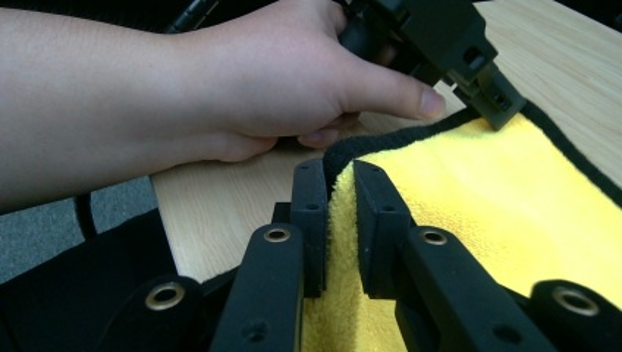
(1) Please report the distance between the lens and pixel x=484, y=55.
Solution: The depth is 14.8 cm.
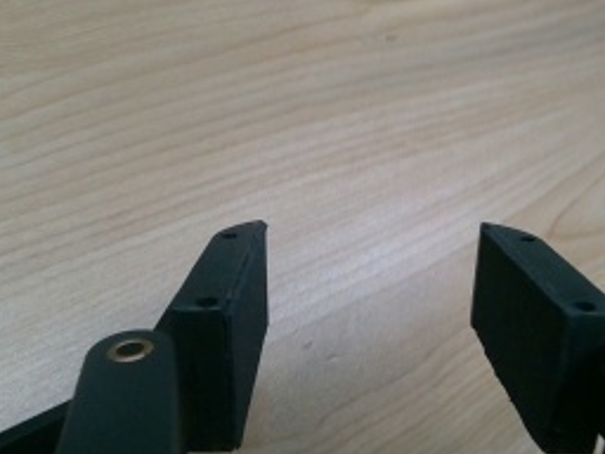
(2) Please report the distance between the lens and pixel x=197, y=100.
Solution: The depth is 17.4 cm.
